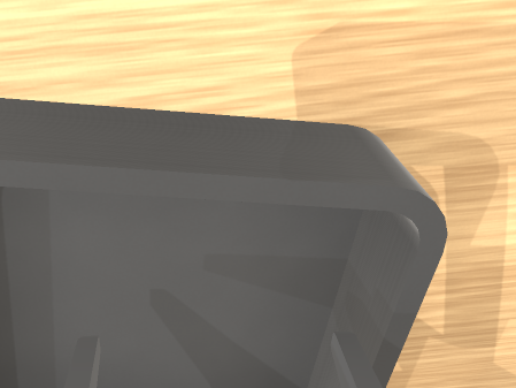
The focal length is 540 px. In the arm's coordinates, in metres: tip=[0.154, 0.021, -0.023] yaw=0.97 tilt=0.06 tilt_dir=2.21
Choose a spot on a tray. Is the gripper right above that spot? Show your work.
Tray: pixel (147, 260)
Spot straight below the gripper: (204, 248)
Offset right in the image: about -0.019 m
Offset up in the image: about -0.004 m
Image right, in the arm's axes = (cos(yaw), sin(yaw)) = (cos(0.97), sin(0.97)) = (0.565, 0.825)
Image up, in the arm's axes = (-sin(yaw), cos(yaw)) = (-0.825, 0.565)
Move = offset right * image right + offset up * image up = -0.019 * (0.565, 0.825) + (-0.004) * (-0.825, 0.565) = (-0.007, -0.018) m
New position = tip + move = (0.154, 0.021) + (-0.007, -0.018) = (0.147, 0.003) m
Distance to move = sqrt((-0.007)^2 + (-0.018)^2) = 0.019 m
Lined up (within 0.02 m)? 0.019 < 0.02, so yes
